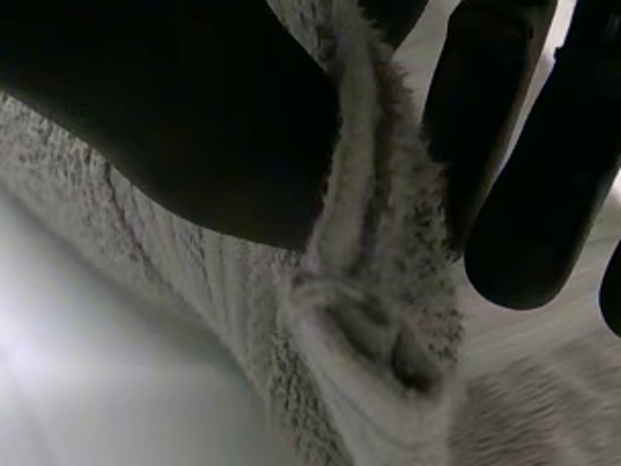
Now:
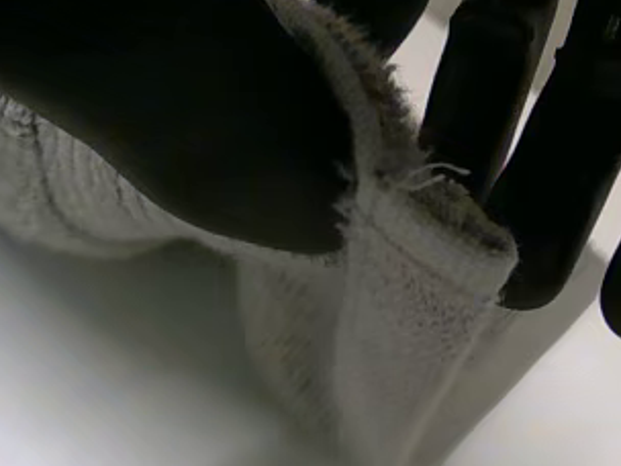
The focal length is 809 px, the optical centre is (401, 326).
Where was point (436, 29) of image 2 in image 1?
out of view
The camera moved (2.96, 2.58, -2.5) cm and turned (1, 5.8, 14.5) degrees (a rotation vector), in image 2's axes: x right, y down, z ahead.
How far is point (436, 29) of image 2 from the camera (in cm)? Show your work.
Same point in image 1: out of view, so can't triangulate
Depth ≈ 65.3 cm
